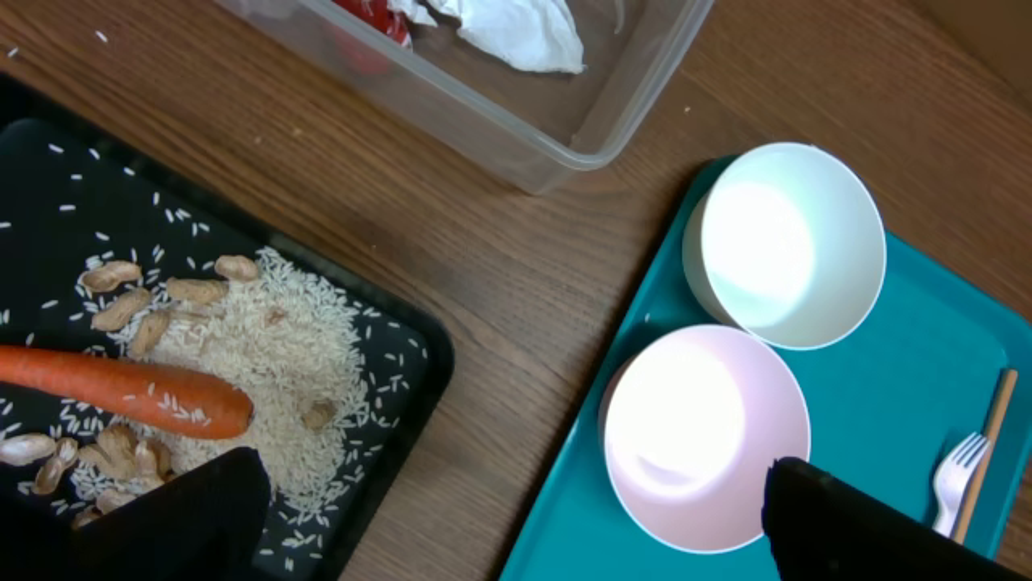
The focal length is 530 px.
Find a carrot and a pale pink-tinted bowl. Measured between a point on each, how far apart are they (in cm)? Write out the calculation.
Carrot: at (105, 381), depth ≈ 25.1 cm
Pale pink-tinted bowl: at (697, 514), depth ≈ 30.4 cm
Difference across the image ≈ 31.7 cm
Depth difference = 30.4 − 25.1 = 5.3 cm
Total distance = √(difference across the image² + depth difference²) = √(31.7² + 5.3²) = 32.1 cm
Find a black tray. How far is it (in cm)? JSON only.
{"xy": [49, 241], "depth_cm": 26.6}
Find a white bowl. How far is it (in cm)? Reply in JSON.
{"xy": [782, 257], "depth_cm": 34.7}
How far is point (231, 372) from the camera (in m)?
0.272
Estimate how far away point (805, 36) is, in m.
0.373
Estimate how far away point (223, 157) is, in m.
0.289
